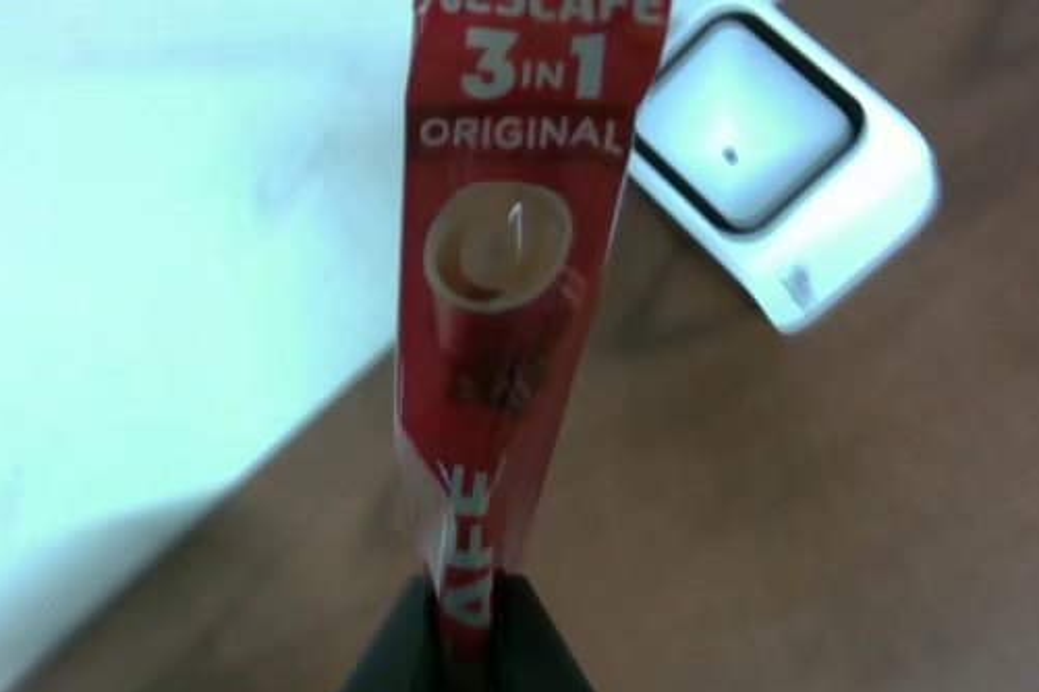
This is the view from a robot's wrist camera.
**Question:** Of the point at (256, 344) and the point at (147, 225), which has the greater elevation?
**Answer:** the point at (147, 225)

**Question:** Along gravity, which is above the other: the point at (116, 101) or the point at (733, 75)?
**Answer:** the point at (116, 101)

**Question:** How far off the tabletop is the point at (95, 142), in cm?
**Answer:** 22.3 cm

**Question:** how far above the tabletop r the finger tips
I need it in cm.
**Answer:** 26.0 cm

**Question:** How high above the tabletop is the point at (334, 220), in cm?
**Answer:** 10.8 cm

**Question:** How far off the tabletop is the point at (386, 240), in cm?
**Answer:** 7.0 cm

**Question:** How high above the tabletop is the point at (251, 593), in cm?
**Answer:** 0.0 cm

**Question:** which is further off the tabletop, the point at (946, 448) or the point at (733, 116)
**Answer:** the point at (733, 116)

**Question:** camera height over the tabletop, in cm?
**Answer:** 34.6 cm

